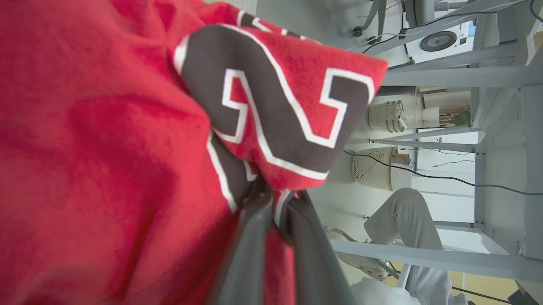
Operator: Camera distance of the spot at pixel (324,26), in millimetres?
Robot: 1218 mm
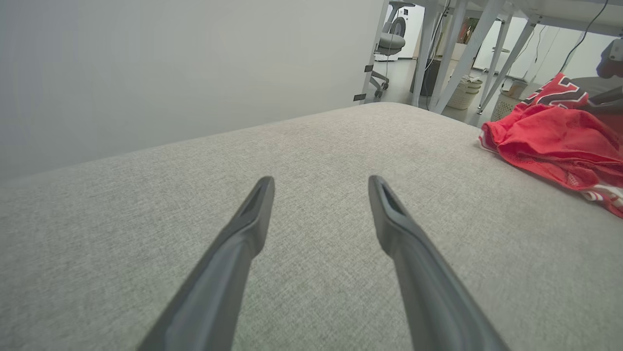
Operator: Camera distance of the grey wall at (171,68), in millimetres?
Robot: 412 mm
